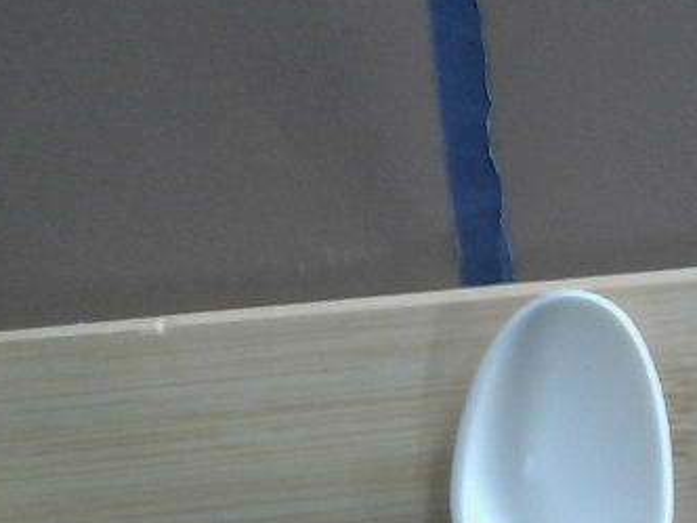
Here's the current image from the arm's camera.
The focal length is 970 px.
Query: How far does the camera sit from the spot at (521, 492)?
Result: 147mm.
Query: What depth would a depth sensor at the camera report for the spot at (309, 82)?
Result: 178mm.
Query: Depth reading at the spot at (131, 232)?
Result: 179mm.
